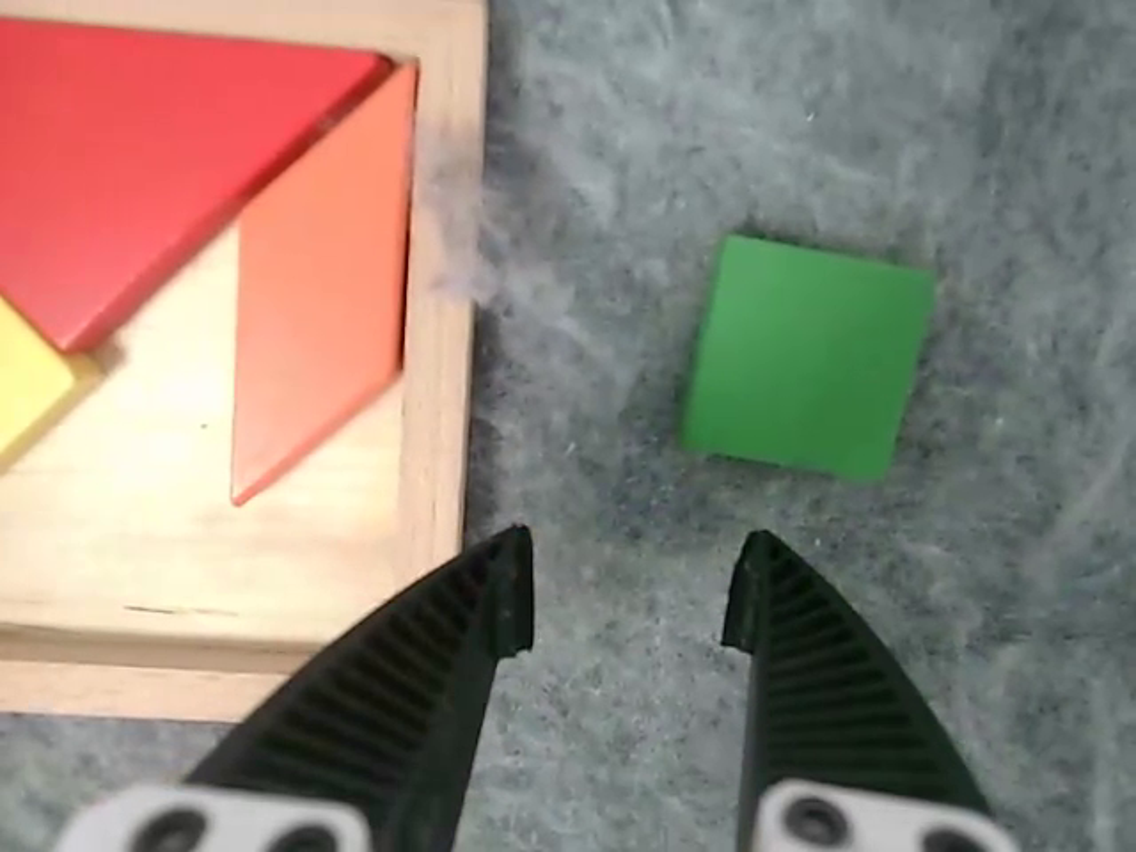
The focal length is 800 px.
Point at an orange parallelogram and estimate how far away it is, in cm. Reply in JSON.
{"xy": [318, 304], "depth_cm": 13.9}
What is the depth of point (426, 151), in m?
0.135
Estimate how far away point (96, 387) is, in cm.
14.5
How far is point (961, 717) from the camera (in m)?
0.160
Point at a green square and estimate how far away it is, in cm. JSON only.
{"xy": [810, 354], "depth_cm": 13.9}
